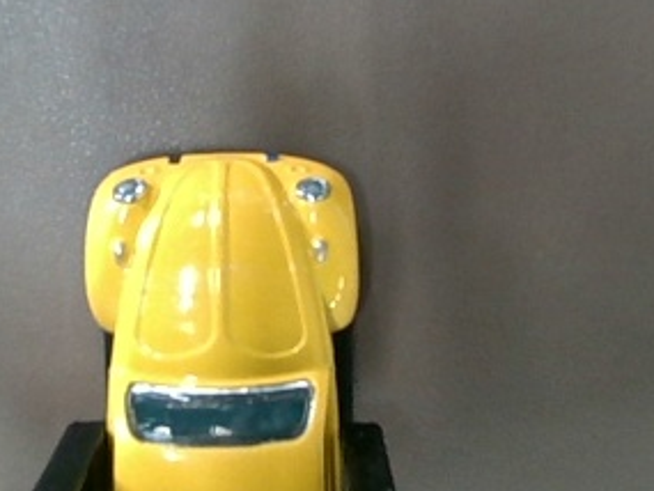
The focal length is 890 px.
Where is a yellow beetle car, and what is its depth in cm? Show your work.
Location: (221, 255)
Opposite edges: (109, 414), (338, 414)
Span in the image = 338 - 109 = 229 px
Real span ≈ 3.6 cm
Depth = focal length × real span / span in the image = 890 × 3.6 / 229 = 14.0 cm
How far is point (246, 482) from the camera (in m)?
0.135
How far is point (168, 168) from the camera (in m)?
0.151
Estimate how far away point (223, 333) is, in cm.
13.7
